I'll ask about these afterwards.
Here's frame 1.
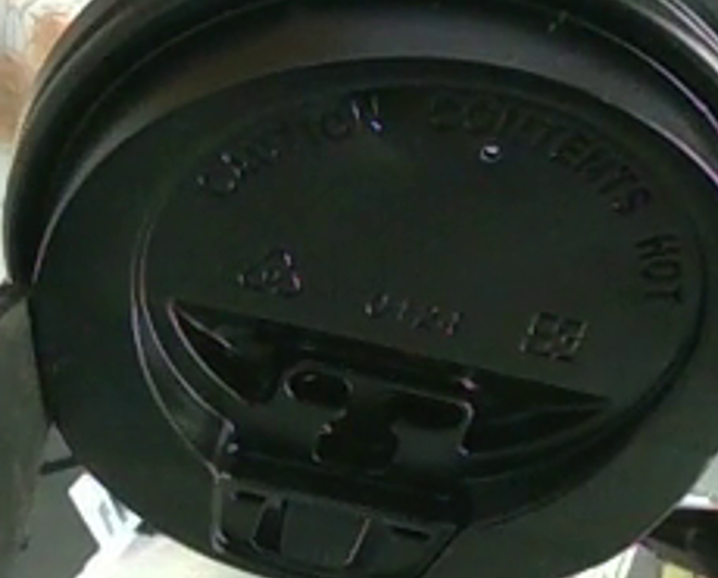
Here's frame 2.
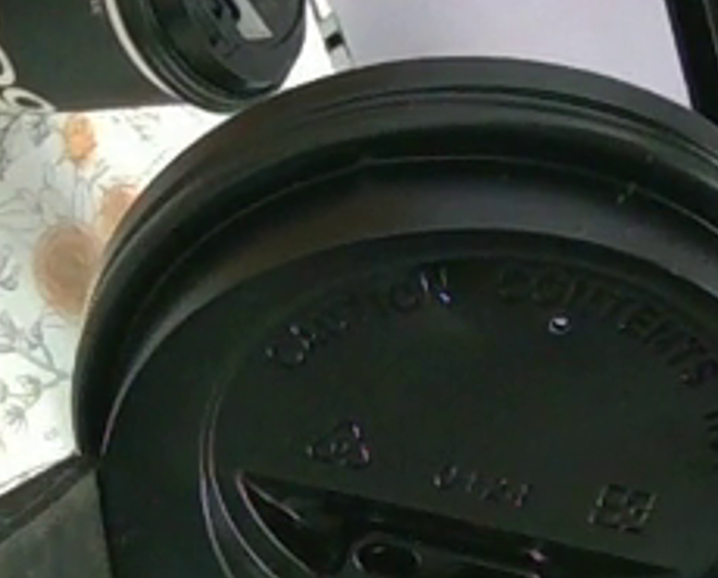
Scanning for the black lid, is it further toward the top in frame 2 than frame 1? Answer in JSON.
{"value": "no"}

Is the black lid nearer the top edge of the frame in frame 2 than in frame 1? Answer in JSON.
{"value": "no"}

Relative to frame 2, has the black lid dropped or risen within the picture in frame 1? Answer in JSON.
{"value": "risen"}

